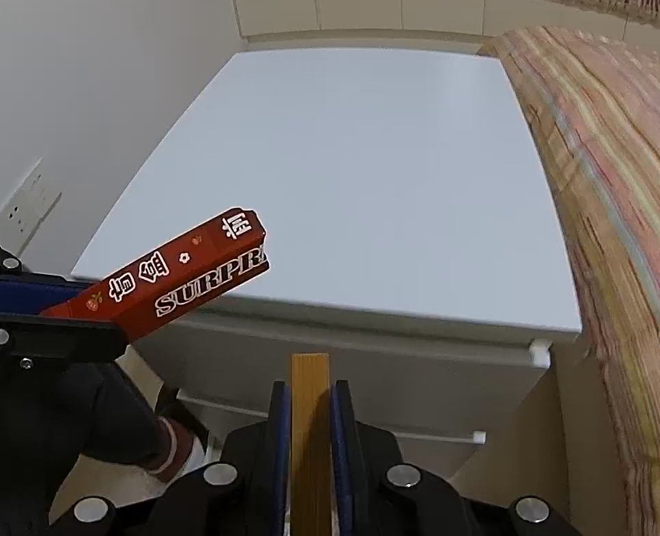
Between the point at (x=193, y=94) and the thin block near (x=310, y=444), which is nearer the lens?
The thin block near (x=310, y=444), it seems.
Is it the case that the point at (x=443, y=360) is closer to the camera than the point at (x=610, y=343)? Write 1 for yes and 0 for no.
1
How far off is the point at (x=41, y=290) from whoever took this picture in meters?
That's 0.132 m.
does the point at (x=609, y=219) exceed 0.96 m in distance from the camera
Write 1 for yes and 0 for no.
0
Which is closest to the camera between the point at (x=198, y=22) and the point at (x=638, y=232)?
The point at (x=638, y=232) is in front.
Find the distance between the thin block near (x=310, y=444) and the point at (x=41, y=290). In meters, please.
Estimated: 0.114 m.
